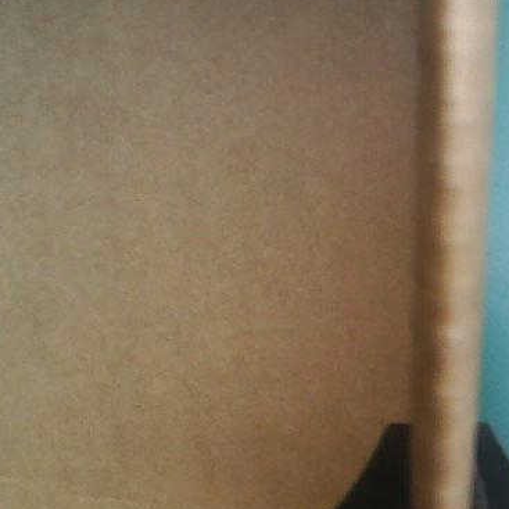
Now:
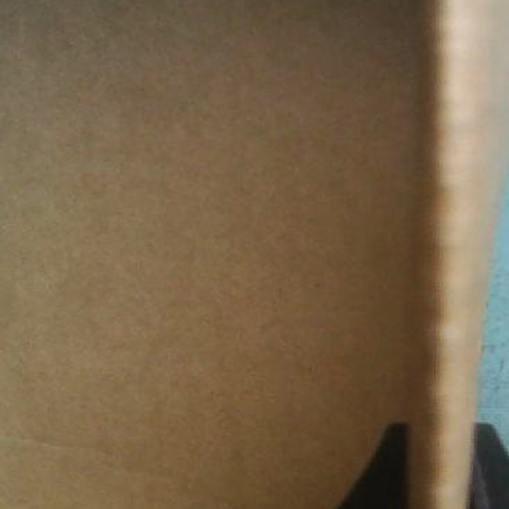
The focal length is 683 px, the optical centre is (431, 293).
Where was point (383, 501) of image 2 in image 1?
on the gripper
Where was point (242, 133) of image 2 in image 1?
out of view
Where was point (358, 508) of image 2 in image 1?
on the gripper
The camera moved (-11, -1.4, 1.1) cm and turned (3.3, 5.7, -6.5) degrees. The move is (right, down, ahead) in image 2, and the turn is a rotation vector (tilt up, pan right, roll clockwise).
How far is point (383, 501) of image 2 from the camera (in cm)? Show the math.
Match in image 1: it moves with the camera, so can't triangulate
Depth by eye ≈ 9.1 cm
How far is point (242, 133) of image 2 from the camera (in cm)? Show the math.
Match in image 1: out of view, so can't triangulate
Depth by eye ≈ 16.4 cm
